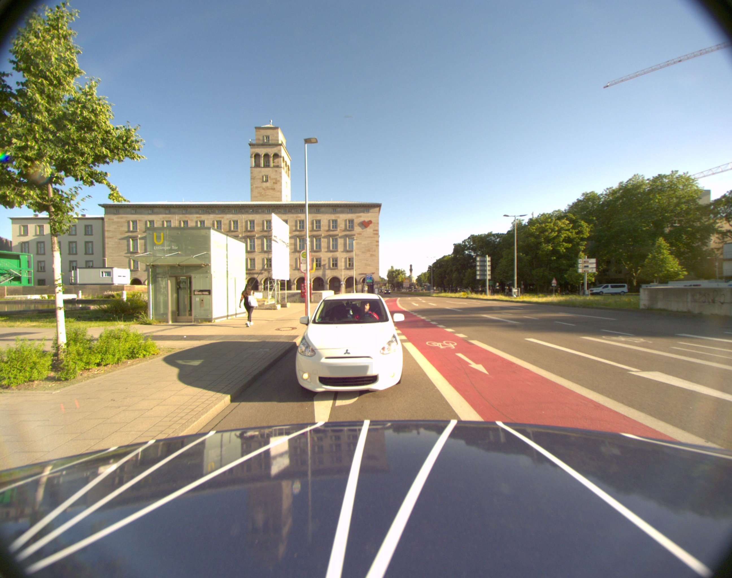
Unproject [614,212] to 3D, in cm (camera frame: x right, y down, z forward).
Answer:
(5439, -1743, 5664)

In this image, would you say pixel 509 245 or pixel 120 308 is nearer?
pixel 120 308

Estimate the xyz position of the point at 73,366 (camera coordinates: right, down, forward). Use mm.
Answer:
(-5289, 1336, 4629)

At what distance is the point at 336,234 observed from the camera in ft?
182

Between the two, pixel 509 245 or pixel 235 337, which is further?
pixel 509 245

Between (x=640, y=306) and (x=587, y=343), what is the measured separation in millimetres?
9108

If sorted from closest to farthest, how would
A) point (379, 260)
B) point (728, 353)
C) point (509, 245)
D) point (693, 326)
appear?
point (728, 353) < point (693, 326) < point (379, 260) < point (509, 245)

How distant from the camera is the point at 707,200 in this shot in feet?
200

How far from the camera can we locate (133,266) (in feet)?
181

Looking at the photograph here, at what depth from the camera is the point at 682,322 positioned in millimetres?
9897

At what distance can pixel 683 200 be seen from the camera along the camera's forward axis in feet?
199

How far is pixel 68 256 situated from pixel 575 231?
109 m

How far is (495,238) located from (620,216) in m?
26.8

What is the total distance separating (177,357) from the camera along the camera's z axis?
6285mm

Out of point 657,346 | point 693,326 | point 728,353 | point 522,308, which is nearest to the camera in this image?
point 728,353

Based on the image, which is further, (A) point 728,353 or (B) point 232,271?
(B) point 232,271

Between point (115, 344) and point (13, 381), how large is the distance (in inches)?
67.0

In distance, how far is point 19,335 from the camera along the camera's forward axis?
8772 millimetres

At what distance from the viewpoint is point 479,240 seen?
74430 mm

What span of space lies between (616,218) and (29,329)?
84539 millimetres

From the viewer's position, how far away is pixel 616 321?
10769 millimetres

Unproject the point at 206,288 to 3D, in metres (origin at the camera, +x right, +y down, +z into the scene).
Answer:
(-7.07, -0.15, 11.28)

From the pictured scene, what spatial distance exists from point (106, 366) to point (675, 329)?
15.7 metres
